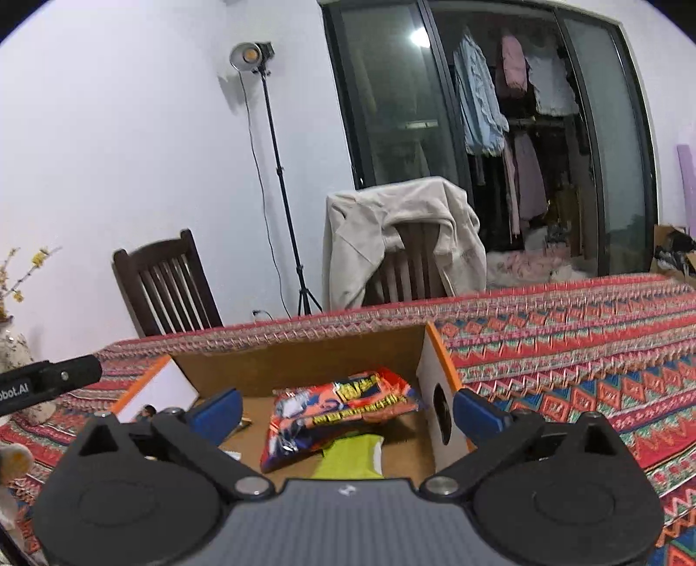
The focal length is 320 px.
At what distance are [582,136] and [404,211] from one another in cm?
315.8

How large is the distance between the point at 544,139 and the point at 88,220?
386.6 centimetres

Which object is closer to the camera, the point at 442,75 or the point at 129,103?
the point at 129,103

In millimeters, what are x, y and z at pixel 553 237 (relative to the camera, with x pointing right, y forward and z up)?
(2380, 3141, 886)

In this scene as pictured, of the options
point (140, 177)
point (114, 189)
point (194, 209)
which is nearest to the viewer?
point (114, 189)

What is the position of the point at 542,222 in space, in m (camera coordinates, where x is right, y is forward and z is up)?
(2.202, 3.101, 1.040)

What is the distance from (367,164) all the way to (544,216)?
247.1 centimetres

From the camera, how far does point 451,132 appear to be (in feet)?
5.427

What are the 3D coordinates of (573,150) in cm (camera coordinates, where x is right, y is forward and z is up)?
(259.5, 271.2, 188.7)

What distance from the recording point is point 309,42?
142.7 centimetres

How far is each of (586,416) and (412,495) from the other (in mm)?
61

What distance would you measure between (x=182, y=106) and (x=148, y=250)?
2.408 ft

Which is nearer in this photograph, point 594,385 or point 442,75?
point 594,385

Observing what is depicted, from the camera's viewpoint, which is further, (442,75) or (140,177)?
(442,75)

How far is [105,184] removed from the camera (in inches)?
27.24

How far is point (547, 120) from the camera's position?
2429 millimetres

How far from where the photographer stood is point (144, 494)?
4.5 cm

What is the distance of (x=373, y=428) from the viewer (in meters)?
0.297

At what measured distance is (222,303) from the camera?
132.3 centimetres

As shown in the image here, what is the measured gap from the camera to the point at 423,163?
1.821m

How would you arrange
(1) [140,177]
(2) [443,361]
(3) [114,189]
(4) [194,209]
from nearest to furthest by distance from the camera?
(2) [443,361], (3) [114,189], (1) [140,177], (4) [194,209]

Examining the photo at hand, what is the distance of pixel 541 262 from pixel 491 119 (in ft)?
5.468

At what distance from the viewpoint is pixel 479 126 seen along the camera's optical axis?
1999mm
